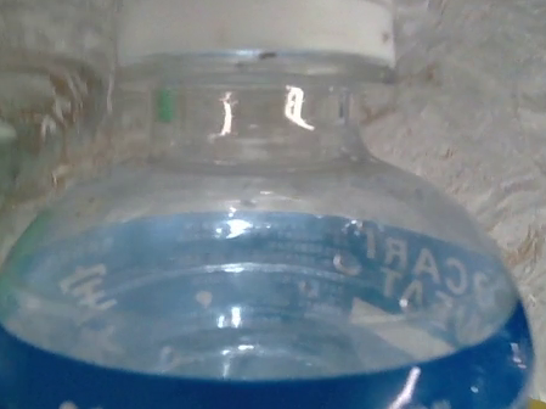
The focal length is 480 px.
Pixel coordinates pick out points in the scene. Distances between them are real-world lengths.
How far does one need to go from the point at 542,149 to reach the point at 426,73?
0.085m

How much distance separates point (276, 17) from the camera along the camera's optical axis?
92mm

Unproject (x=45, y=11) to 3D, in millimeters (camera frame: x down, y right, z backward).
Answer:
(-95, -112, -227)

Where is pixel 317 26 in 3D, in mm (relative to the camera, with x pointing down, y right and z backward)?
(-35, 9, -95)

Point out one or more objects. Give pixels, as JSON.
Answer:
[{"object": "clear blue-labelled bottle", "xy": [255, 325]}]

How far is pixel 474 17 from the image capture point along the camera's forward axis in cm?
31.2

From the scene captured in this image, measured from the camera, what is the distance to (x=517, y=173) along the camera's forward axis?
0.940 feet

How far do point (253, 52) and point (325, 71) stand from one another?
16 mm

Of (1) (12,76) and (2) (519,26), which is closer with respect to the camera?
(1) (12,76)

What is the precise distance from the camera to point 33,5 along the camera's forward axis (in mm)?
226

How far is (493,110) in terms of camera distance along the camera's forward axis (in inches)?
11.61

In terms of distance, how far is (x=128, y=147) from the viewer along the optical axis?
22.1 cm

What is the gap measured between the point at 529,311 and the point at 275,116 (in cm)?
22.6

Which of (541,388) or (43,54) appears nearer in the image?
(43,54)

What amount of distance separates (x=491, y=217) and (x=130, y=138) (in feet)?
0.651

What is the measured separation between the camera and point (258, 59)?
0.302 ft

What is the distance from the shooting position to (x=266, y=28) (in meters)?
0.091

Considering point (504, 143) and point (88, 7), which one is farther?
point (504, 143)
